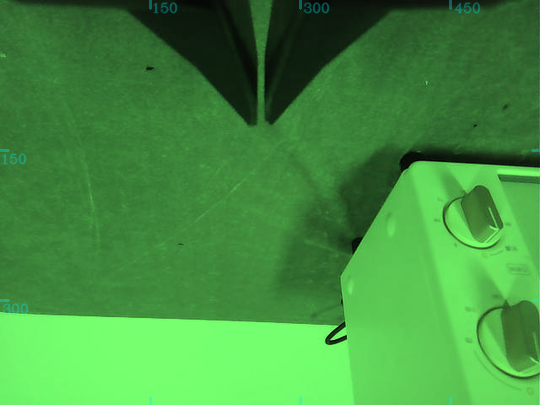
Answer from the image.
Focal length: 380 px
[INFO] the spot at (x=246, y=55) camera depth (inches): 3.8
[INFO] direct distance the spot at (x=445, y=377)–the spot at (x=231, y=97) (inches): 7.6
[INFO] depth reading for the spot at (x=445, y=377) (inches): 8.1
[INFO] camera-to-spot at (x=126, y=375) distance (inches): 24.0
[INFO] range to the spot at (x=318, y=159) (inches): 12.4
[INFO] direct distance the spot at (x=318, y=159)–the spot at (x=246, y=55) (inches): 8.8
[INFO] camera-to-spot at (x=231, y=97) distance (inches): 4.0
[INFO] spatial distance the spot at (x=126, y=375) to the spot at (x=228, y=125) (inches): 19.8
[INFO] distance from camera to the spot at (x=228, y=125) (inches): 11.2
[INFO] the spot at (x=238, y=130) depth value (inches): 11.3
